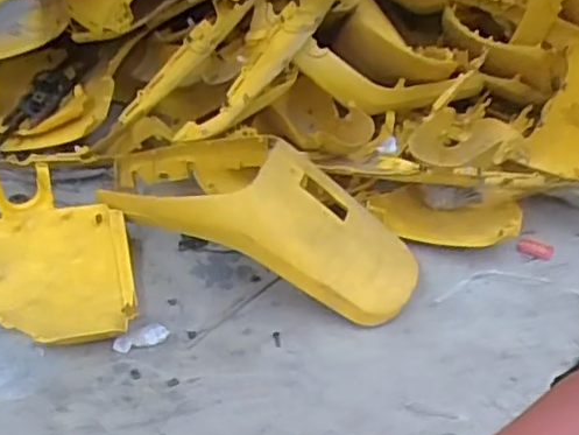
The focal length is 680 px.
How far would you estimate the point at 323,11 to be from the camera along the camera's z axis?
159.0cm

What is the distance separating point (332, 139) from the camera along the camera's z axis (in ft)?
4.96

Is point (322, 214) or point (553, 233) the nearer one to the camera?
point (322, 214)

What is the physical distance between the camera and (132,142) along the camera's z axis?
1465 mm

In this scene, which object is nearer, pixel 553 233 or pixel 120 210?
pixel 120 210

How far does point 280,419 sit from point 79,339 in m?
0.34

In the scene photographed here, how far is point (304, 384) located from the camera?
1.02 metres

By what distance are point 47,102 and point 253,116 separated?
48.4 cm

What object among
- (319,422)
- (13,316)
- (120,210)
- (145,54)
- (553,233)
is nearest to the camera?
(319,422)

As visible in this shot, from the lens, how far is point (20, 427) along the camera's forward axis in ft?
2.96

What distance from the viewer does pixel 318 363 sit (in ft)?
3.48

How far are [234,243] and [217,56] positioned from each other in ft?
1.84

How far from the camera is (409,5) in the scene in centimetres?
185.4

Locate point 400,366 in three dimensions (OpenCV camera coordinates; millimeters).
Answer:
(179, 240, 1072)

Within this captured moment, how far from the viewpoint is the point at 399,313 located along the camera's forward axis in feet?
3.75

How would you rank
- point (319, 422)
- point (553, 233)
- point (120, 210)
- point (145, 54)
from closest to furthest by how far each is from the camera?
point (319, 422) → point (120, 210) → point (553, 233) → point (145, 54)

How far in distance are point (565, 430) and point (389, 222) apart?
106.5 centimetres

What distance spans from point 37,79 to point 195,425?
1031 mm

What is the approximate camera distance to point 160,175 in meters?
1.37

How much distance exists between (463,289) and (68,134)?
2.932ft

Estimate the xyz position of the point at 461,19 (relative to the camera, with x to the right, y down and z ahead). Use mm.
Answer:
(424, -479, 1756)

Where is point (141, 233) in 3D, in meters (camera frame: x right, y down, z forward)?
(-0.281, 0.033, 1.291)

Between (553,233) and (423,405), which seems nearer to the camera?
(423,405)
